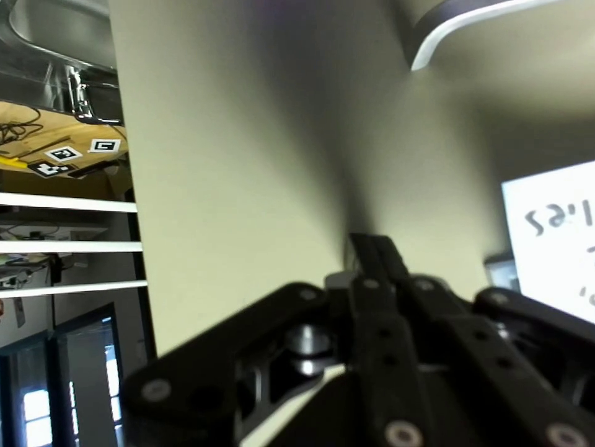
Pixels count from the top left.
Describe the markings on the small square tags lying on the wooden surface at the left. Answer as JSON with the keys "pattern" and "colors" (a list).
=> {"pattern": "blocky fiducial marker pattern", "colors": ["black", "white"]}
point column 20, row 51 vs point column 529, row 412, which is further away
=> I think point column 20, row 51.
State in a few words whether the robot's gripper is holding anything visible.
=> Nothing visible in it
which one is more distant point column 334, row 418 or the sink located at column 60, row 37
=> I'd go with the sink located at column 60, row 37.
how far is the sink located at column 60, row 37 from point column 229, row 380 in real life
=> 41.0 inches or so.
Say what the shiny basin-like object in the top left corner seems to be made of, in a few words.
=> Shiny metal, likely stainless steel
